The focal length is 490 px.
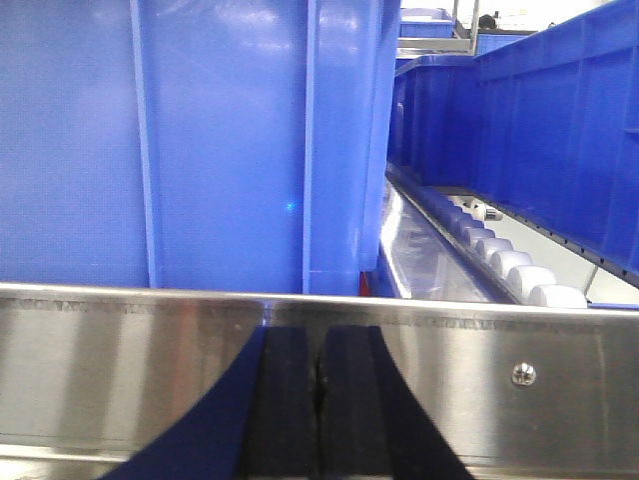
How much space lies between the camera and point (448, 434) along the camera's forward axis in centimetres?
20.8

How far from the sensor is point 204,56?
0.207 m

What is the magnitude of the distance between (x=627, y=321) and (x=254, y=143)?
17.8 centimetres

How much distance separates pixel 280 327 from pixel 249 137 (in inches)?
4.91

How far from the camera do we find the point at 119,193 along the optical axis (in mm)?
223

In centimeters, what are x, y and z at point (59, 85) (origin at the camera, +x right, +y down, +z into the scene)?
(-10.5, -5.6, 20.9)

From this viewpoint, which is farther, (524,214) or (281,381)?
(524,214)

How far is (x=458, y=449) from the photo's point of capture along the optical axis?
0.216 m

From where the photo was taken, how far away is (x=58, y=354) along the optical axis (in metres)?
0.210

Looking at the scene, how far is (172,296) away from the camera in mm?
199

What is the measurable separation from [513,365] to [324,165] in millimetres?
113

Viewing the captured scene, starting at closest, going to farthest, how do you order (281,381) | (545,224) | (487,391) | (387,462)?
(387,462) < (281,381) < (487,391) < (545,224)

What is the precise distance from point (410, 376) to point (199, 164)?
0.425 ft

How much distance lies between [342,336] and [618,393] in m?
0.177

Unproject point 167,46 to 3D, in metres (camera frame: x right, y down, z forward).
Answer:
(-0.058, -0.071, 0.205)

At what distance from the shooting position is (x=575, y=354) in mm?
205

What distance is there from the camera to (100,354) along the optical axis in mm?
207

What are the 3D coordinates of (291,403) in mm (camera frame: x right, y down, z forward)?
(-3, 31, 83)

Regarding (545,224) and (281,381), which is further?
(545,224)

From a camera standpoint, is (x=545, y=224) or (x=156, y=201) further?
(x=545, y=224)

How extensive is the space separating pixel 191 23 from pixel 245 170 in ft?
0.210

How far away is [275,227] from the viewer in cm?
22.9

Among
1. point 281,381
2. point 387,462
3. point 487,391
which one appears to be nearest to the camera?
point 387,462
